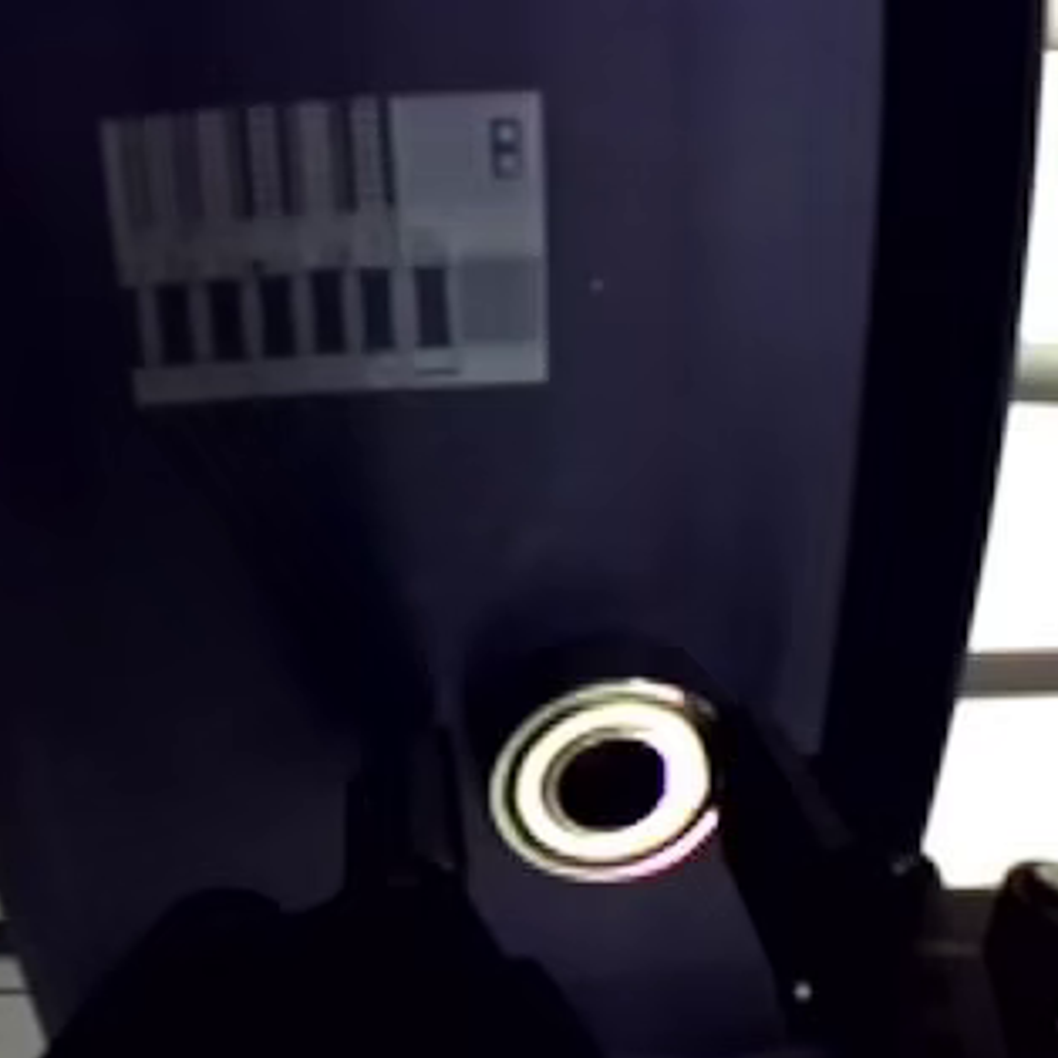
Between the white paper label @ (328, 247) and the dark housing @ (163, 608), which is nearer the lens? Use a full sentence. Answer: Out of the dark housing @ (163, 608) and the white paper label @ (328, 247), closest to the camera is the white paper label.
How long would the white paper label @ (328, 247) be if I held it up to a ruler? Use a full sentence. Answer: In the real world, the longest dimension of the white paper label @ (328, 247) is about 5.1 centimeters.
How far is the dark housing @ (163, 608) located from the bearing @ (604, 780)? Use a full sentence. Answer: In the real scene, the dark housing @ (163, 608) and the bearing @ (604, 780) are separated by 6.5 centimeters, point to point.
